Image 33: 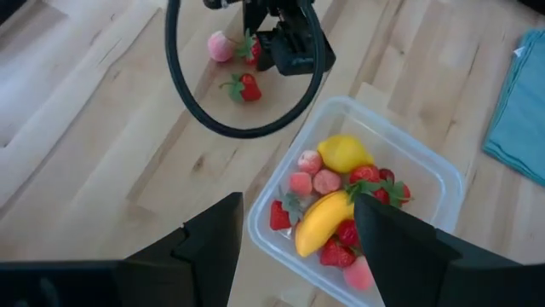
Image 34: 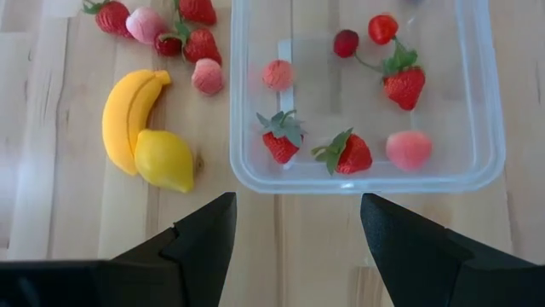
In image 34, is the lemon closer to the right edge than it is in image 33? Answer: no
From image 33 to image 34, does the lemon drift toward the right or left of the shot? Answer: left
